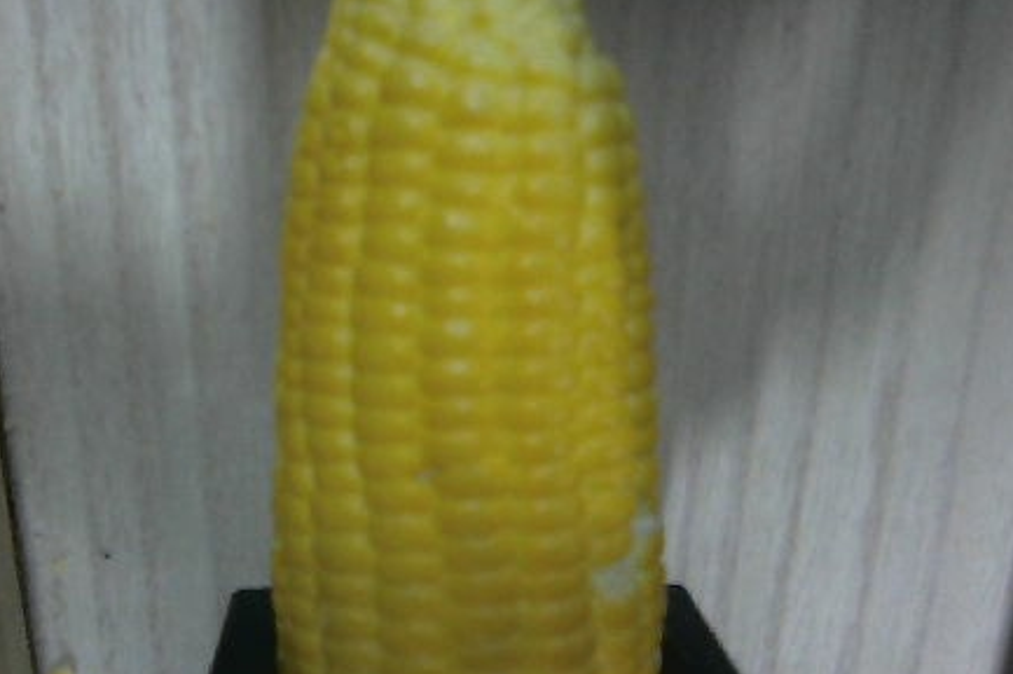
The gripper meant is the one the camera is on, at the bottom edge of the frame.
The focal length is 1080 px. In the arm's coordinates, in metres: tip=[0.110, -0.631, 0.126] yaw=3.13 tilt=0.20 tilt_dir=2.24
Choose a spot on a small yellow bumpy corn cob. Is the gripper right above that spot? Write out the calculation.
Small yellow bumpy corn cob: at (469, 562)
Spot straight below the gripper: (457, 646)
Error right in the image ≈ -0.003 m
Error up in the image ≈ 0.030 m
Image right, in the arm's axes = (cos(yaw), sin(yaw)) = (cos(3.13), sin(3.13)) = (-1.000, 0.012)
Image up, in the arm's axes = (-sin(yaw), cos(yaw)) = (-0.012, -1.000)
Move = error right × image right + error up × image up = -0.003 × (-1.000, 0.012) + 0.030 × (-0.012, -1.000) = (0.003, -0.030) m
Target = tip + move = (0.110, -0.631) + (0.003, -0.030) = (0.113, -0.661) m
Length of the move = √(0.003² + (-0.030)²) = 0.030 m
Lined up (within 0.02 m)? 0.030 ≥ 0.02, so no
